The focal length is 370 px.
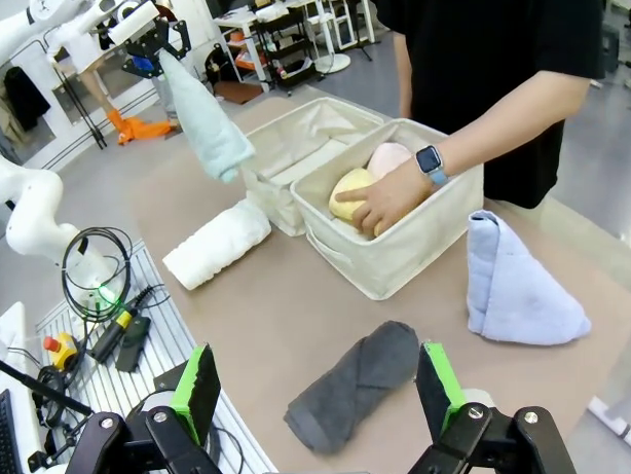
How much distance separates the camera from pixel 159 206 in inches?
36.81

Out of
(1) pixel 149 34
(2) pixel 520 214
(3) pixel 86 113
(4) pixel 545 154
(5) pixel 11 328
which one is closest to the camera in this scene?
(1) pixel 149 34

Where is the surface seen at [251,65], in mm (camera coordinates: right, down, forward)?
(-602, -1600, 3204)

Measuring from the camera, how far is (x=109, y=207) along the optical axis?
2.698 meters

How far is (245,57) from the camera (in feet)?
10.435

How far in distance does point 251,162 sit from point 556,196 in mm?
1709

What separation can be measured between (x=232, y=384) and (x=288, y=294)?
184 millimetres

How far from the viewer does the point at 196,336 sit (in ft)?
2.099

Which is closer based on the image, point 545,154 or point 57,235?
point 545,154

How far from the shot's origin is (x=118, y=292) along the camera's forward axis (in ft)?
3.095

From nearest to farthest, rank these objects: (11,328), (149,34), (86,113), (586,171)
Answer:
(149,34) → (11,328) → (586,171) → (86,113)

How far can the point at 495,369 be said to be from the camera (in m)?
0.473

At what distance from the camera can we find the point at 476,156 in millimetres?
502

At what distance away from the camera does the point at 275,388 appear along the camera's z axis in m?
0.542

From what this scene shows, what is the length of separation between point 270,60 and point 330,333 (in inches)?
112.21

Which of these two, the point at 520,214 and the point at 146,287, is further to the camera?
the point at 146,287

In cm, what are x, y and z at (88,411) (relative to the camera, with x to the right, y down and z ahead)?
(-48.3, 36.8, 62.8)

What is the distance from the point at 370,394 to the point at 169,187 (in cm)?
79.5

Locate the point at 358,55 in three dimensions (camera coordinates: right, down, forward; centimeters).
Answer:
(42.1, -182.1, 342.2)

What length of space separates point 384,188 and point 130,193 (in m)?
0.801

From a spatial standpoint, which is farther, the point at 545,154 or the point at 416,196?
the point at 545,154

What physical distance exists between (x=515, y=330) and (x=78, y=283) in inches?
39.05

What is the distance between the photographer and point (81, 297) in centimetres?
87.2
